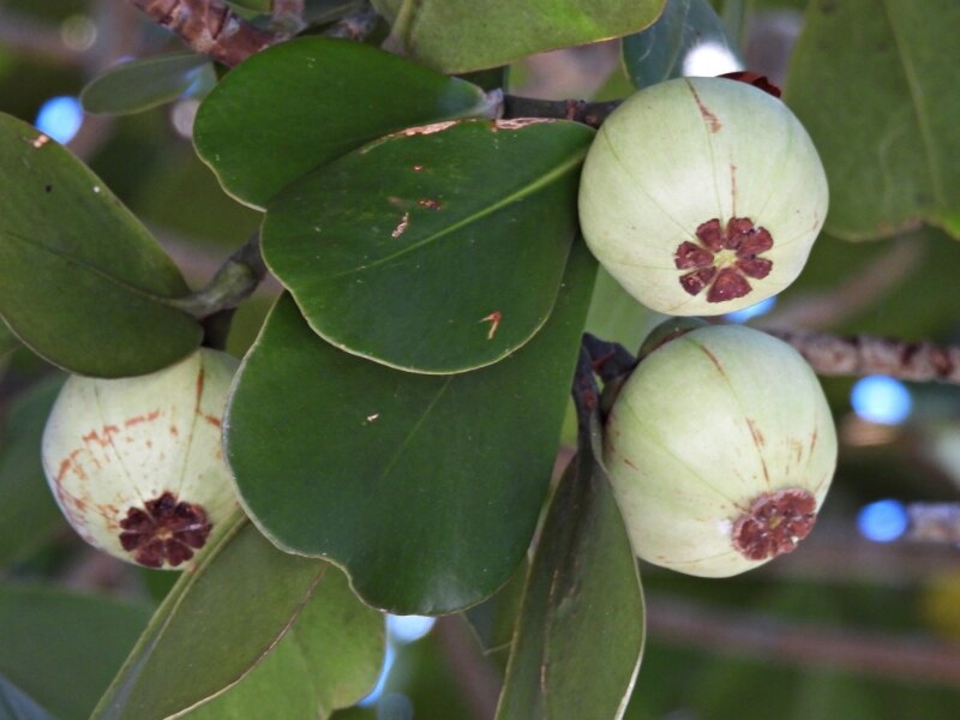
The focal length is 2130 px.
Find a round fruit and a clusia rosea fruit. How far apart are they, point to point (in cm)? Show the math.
Round fruit: pixel (702, 196), depth: about 50.7 cm
Clusia rosea fruit: pixel (719, 450), depth: about 52.0 cm
Difference in the image plane: about 6.1 cm
Depth difference = 52.0 - 50.7 = 1.3 cm
Straight-line distance = sqrt(difference in the image plane^2 + depth difference^2) = sqrt(6.1^2 + 1.3^2) = 6.2 cm
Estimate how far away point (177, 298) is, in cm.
56.4
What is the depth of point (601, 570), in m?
0.501
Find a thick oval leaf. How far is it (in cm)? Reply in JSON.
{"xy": [402, 455], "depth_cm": 52.0}
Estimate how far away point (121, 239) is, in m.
0.554
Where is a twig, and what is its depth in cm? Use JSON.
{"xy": [558, 109], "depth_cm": 55.4}
